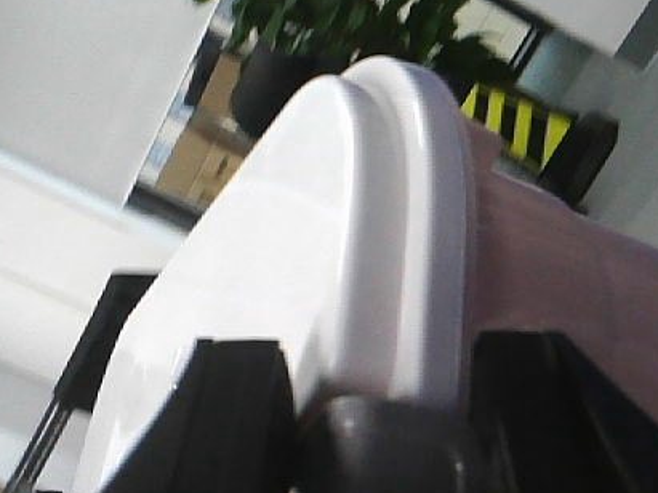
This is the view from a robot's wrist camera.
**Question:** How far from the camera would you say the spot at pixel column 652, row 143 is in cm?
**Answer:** around 210 centimeters

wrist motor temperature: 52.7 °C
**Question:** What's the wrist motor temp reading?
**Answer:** 52.7 °C

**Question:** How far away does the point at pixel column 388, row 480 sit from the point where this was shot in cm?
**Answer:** around 10 centimeters

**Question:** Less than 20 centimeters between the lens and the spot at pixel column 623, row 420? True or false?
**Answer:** true

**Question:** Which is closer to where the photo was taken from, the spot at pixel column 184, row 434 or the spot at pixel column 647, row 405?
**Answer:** the spot at pixel column 184, row 434

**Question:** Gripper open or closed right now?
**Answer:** Looks open, fingers are apart.

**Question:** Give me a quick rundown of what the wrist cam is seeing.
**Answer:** A large, smooth white object with a rounded, stepped rim fills the middle of the view, with dark blurry gripper parts at the bottom. Behind it are a leafy green plant in a dark pot and a yellow-and-black striped marking. The view is tilted and a bit blurry.

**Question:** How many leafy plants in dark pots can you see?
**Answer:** I can see one potted plant, at the top of the view.

